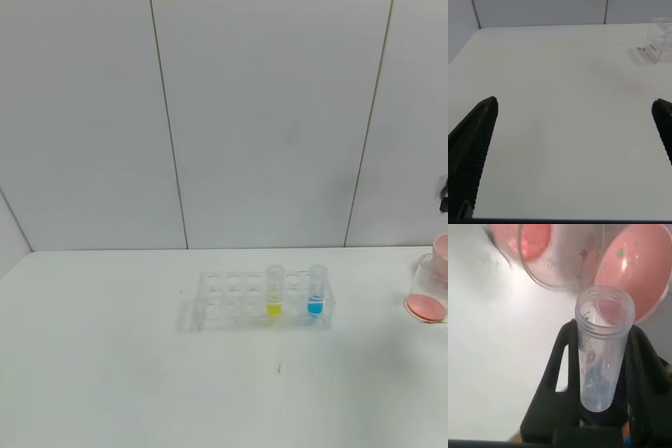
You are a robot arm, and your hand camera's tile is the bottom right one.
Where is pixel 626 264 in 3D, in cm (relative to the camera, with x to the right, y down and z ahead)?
(11.0, -11.9, 32.6)

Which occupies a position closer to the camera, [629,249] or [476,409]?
[629,249]

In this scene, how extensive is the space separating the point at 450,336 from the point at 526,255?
139mm

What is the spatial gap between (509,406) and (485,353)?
133 mm

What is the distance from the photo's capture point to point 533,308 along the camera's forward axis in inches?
11.94

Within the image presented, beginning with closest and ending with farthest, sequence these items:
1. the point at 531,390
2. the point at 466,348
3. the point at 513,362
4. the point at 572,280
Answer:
1. the point at 466,348
2. the point at 572,280
3. the point at 513,362
4. the point at 531,390

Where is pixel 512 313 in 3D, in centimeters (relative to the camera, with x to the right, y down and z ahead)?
(-6.5, -3.1, 29.2)

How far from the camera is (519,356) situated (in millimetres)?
337

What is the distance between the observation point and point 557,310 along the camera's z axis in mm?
325

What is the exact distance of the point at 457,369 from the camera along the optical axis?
0.975ft

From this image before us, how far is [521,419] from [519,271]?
300mm

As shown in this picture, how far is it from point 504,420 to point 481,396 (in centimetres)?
9.0

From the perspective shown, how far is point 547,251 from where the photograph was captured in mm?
268

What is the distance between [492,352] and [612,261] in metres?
0.232

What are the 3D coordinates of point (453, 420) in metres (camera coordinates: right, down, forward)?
(-0.168, 0.134, 0.340)

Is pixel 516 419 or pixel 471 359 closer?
pixel 471 359

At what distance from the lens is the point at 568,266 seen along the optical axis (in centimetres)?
29.4

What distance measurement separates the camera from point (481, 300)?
0.863 ft

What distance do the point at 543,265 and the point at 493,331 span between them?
11.3 centimetres

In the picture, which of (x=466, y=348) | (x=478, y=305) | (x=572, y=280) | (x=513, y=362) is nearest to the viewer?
(x=478, y=305)

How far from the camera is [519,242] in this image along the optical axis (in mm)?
244

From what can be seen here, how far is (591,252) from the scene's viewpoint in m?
0.281
